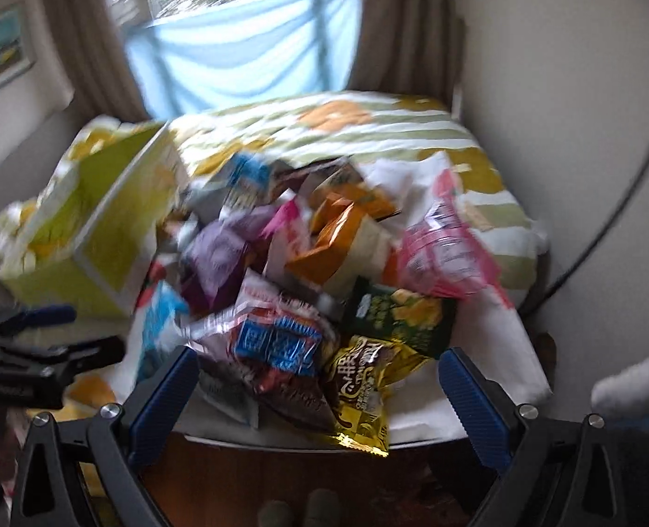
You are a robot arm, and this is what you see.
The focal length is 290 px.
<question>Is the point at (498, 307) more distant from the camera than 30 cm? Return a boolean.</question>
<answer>false</answer>
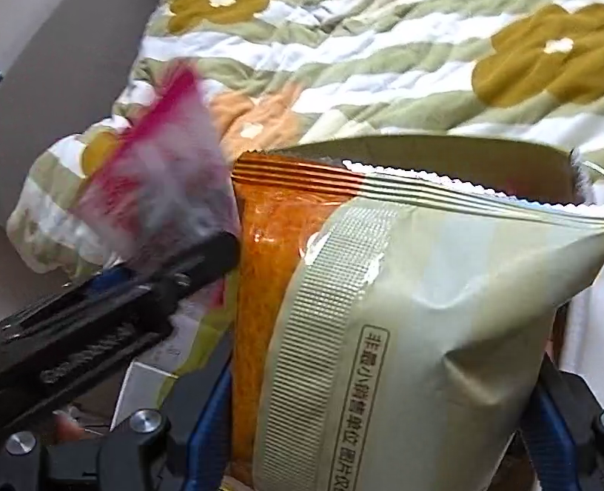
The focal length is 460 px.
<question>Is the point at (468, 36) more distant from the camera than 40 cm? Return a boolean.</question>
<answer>true</answer>
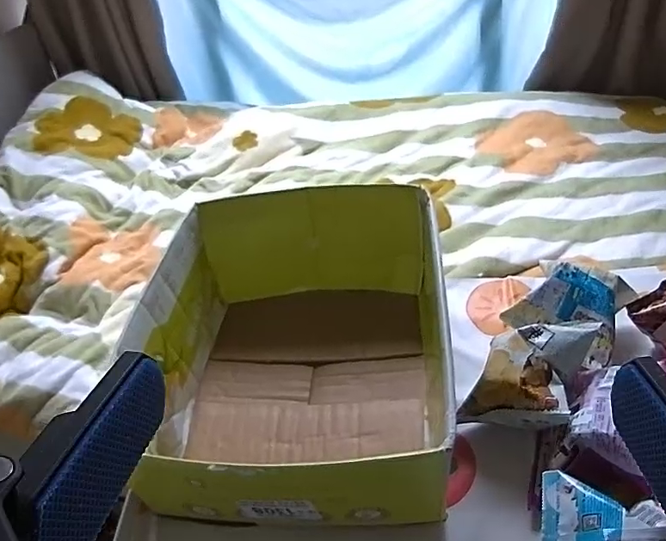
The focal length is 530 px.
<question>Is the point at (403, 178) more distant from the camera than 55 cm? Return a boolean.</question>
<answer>true</answer>
